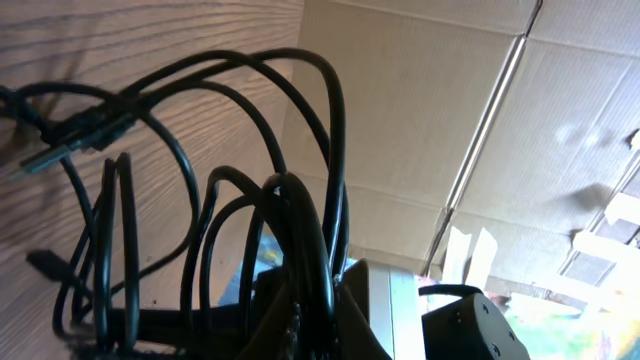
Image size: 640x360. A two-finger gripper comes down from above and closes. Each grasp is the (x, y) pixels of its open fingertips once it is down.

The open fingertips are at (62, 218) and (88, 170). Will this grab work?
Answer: No

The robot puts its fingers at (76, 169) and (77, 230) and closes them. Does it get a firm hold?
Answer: No

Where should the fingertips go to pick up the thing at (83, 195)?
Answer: [[38, 219], [104, 168]]

